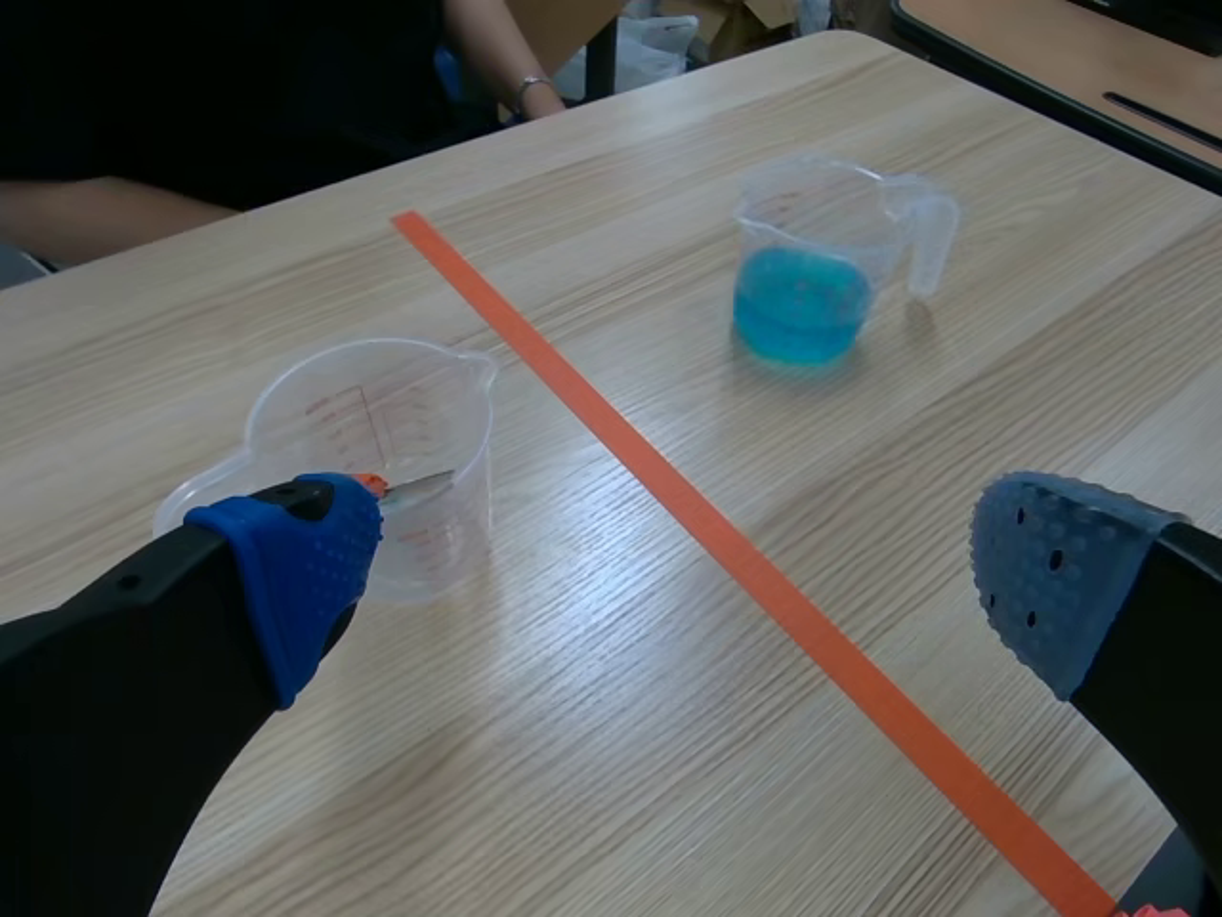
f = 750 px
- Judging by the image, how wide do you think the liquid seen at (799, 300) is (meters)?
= 0.07
